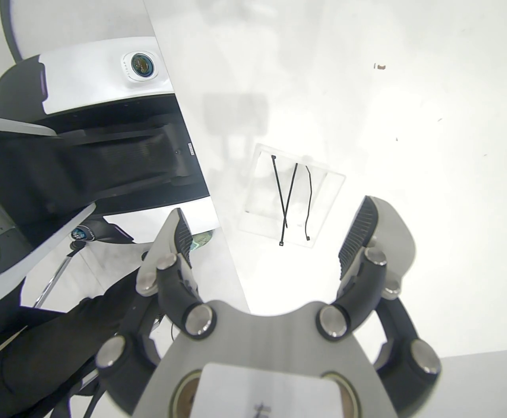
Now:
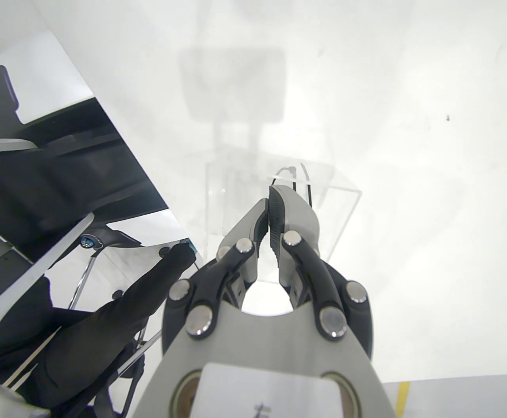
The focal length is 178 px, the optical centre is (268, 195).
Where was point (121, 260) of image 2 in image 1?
[98, 262]
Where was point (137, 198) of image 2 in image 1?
[139, 193]
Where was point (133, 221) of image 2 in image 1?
[130, 215]
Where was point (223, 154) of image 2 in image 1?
[255, 148]
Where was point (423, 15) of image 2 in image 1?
[381, 81]
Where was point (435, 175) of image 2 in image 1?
[391, 177]
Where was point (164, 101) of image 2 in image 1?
[222, 109]
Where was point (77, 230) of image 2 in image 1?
[80, 217]
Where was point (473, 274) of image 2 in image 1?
[421, 256]
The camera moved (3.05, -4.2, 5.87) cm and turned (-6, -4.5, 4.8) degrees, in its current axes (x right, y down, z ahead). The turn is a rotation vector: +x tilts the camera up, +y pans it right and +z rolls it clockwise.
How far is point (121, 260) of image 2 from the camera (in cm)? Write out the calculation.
Same point in image 1: (98, 262)
Lens distortion: small
Corrected for the turn = (98, 262) rotated by (6, 4.5, -4.8) degrees = (133, 250)
Parallax in x = 133 − 121 = 12 px
Pixels from centre = 133 − 268 = -135 px
Depth = (focal length × move right − pixels from centre × move ahead) / parallax = (178 × 3.05 − (-135) × 5.87) / 12 = (542.9 − (-792.45)) / 12 = 1335.35 / 12 = 111.3 cm
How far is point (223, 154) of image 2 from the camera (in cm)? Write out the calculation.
Same point in image 1: (255, 148)
Lens distortion: small
Corrected for the turn = (255, 148) rotated by (6, 4.5, -4.8) degrees = (264, 128)
Parallax in x = 264 − 223 = 41 px
Pixels from centre = 264 − 268 = -4 px
Depth = (focal length × move right − pixels from centre × move ahead) / parallax = (178 × 3.05 − (-4) × 5.87) / 41 = (542.9 − (-23.48)) / 41 = 566.38 / 41 = 13.8 cm
